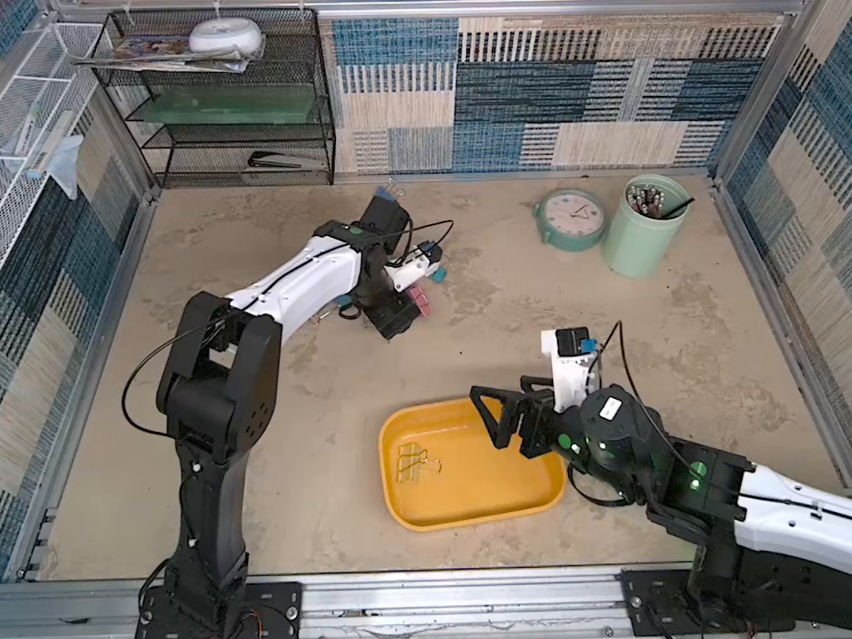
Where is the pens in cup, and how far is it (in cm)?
(651, 202), 95.1 cm
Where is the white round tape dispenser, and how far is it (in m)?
(218, 37), 0.910 m
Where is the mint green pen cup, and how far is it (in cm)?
(638, 246), 103.3 cm
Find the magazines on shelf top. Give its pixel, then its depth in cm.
(165, 51), 93.3 cm
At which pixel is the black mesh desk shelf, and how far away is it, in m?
(236, 97), 1.093 m
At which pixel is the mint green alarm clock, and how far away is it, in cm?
(566, 220), 112.5 cm
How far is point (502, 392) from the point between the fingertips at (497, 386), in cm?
9.0
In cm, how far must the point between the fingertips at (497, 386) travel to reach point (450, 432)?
17.6
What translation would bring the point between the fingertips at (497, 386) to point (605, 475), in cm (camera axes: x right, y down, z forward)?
9.1, 5.4, -14.4
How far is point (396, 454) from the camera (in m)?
0.870
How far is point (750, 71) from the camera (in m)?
1.089
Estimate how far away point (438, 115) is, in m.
1.164
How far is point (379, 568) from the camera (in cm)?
79.4
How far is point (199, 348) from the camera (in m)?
0.543
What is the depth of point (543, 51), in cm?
106.0
